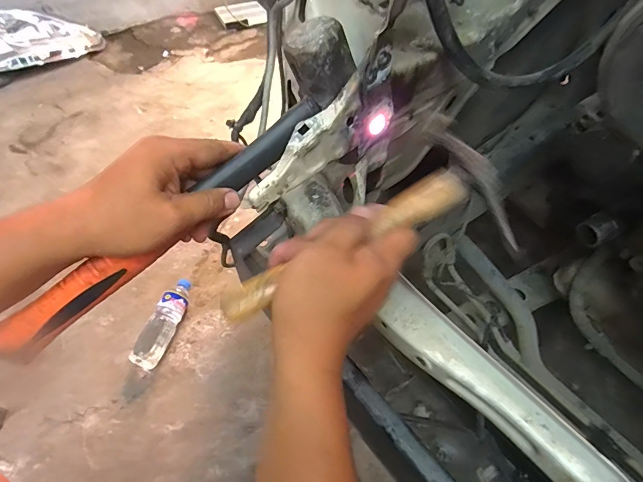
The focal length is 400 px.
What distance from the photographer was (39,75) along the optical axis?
1.462 m

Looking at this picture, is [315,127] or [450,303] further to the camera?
[450,303]

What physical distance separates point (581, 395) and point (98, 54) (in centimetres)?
193.6

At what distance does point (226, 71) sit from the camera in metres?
1.552

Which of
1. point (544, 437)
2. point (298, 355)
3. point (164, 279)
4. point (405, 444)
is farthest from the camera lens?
point (164, 279)

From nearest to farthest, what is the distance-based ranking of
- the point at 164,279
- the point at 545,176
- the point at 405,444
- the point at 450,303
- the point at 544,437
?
the point at 544,437 < the point at 405,444 < the point at 450,303 < the point at 545,176 < the point at 164,279

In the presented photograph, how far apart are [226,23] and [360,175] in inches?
69.19

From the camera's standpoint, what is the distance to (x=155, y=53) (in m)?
1.627

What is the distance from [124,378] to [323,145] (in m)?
0.751

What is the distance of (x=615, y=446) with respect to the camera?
554mm

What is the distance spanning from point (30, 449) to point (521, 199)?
1060 millimetres

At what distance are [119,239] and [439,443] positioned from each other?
72.3 cm

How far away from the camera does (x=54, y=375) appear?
84.0 cm

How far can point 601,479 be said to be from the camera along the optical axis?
1.008 ft

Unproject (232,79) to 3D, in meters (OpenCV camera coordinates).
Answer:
(-0.335, -0.608, 1.509)

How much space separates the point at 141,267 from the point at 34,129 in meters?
1.306

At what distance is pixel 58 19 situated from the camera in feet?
4.981

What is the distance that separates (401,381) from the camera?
853 mm

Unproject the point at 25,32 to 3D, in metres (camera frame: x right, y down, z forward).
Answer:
(-1.067, -0.752, 1.442)

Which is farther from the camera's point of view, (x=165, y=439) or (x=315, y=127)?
(x=165, y=439)

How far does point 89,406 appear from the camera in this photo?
0.809 metres

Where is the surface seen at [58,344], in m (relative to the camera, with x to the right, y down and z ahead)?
(-0.580, 0.229, 0.883)

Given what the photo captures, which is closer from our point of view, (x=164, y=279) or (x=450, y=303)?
(x=450, y=303)
